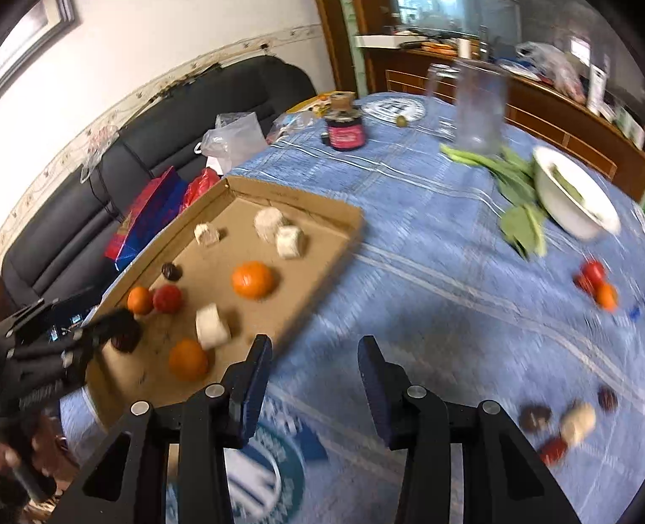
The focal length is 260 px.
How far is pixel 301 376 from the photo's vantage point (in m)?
0.179

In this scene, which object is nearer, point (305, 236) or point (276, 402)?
point (276, 402)

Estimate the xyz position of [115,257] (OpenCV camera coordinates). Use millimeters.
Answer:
(-628, -23, 600)

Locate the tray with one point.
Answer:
[342,236]

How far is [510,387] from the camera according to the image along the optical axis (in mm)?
141

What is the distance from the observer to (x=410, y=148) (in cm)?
34.8

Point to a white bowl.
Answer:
[570,198]

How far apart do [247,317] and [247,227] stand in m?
0.120

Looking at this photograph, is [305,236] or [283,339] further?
[305,236]

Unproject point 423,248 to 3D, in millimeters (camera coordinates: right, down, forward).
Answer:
(97, -14, 235)

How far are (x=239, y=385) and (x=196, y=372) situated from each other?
0.128 m

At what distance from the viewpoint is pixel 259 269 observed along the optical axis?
0.701ft

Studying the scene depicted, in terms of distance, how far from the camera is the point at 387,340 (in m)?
0.187

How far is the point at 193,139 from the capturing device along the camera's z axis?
88.4cm

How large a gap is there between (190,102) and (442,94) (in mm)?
996

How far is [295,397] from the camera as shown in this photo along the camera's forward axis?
0.557ft

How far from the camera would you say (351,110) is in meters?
0.334

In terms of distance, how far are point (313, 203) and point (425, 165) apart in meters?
0.180
